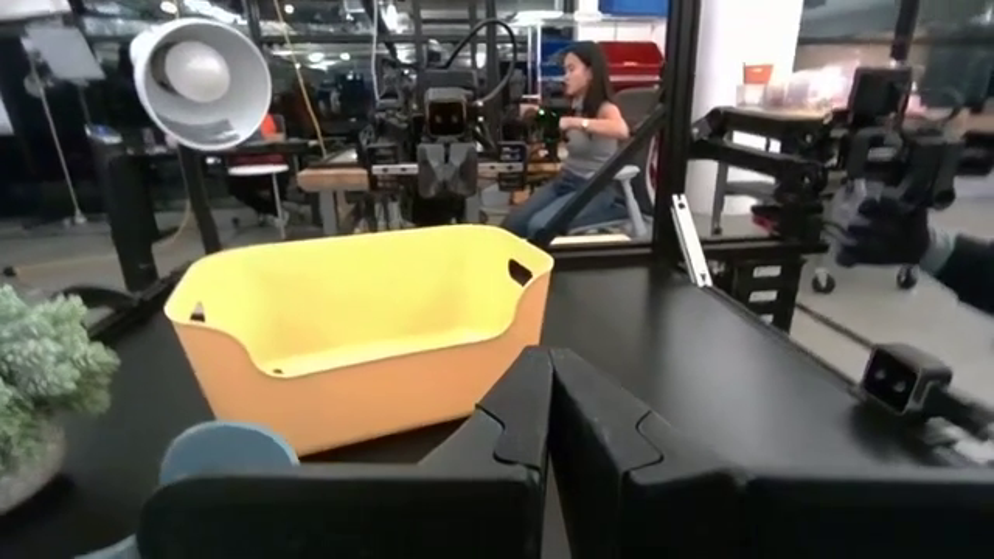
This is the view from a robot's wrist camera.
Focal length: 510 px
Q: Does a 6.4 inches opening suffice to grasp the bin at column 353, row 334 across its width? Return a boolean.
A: false
